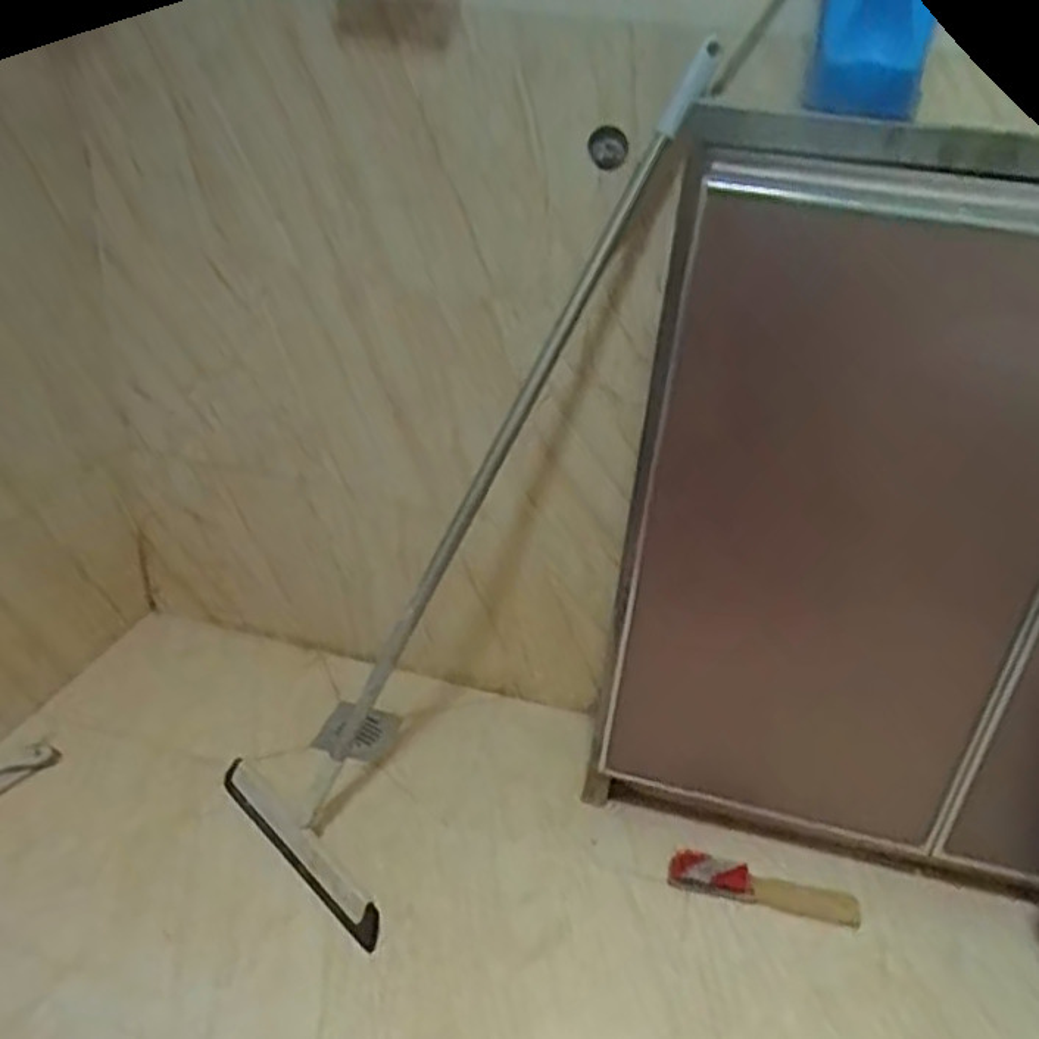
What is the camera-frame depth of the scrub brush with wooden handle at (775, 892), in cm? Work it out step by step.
Edge pixels: (668, 864), (861, 913)
Real span across the line of sight ≈ 22.9 cm
Span in pixels = √((861 - 668)² + (913 - 864)²) = 199 px
Focal length ≈ 890 px
Depth = focal length · real span / span in pixels = 890 · 22.9 / 199 = 102.4 cm
